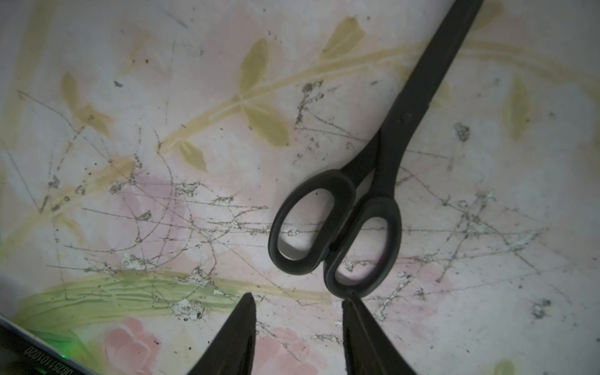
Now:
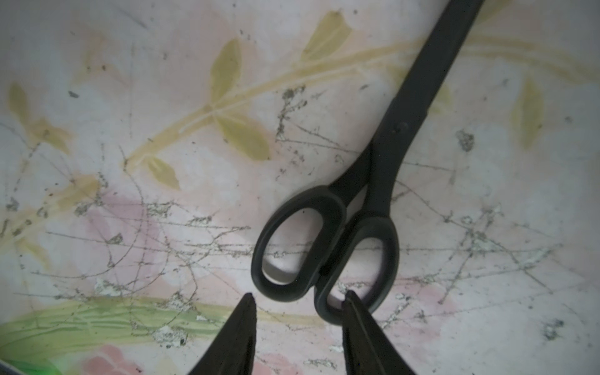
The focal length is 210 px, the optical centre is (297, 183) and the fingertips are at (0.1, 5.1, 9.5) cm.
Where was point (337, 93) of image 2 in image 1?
[350, 88]
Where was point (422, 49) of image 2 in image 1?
[425, 51]
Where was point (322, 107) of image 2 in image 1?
[337, 100]
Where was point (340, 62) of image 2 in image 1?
[354, 60]
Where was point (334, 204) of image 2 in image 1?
[345, 185]
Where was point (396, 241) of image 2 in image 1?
[399, 222]
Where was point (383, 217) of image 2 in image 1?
[388, 199]
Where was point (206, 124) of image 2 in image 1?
[233, 113]
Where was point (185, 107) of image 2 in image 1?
[216, 97]
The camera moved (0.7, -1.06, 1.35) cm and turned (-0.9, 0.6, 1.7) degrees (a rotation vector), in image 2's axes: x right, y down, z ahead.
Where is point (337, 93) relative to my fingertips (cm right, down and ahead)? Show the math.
In image 1: (350, 88)
Lens distortion: small
Corrected for the turn = (350, 88) rotated by (0.9, -0.6, -1.7) degrees = (345, 83)
Shift in y = 83 - 93 = -10 px
Pixels from centre = 83 - 183 = -100 px
Depth = (focal length × move down - pixels from centre × move ahead) / shift = (210 × (-1.06) - (-100) × 1.35) / (-10) = (-222.6 - (-135)) / (-10) = -87.6 / (-10) = 8.8 cm
Right of the camera ≈ 1.7 cm
Down from the camera ≈ -3.5 cm
Offset = (right, down, depth) - fingertips = (1.7, -3.5, 8.8) - (0.1, 5.1, 9.5) = (1.6, -8.6, -0.7) cm
Between the fingers? no
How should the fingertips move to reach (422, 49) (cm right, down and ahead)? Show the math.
In image 1: (425, 51)
Lens distortion: small
Corrected for the turn = (425, 51) rotated by (0.9, -0.6, -1.7) degrees = (419, 43)
Shift in y = 43 - 49 = -6 px, too small to triangulate
Estimated depth ≈ 8.3 cm
Right of the camera ≈ 5.0 cm
Down from the camera ≈ -5.0 cm
Offset = (right, down, depth) - fingertips = (5.0, -5.0, 8.3) - (0.1, 5.1, 9.5) = (4.9, -10.1, -1.2) cm
Between the fingers? no
